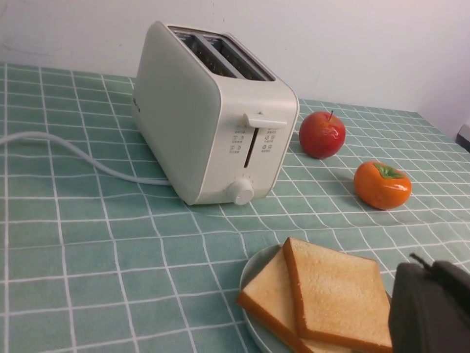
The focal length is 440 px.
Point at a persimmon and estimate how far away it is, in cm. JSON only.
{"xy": [381, 183], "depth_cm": 64.2}
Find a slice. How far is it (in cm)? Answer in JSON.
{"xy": [338, 288], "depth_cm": 43.7}
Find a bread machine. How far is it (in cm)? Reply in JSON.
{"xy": [216, 107], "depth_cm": 45.4}
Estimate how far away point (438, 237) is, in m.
0.686
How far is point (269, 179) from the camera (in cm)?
55.0
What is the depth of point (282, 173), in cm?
68.5
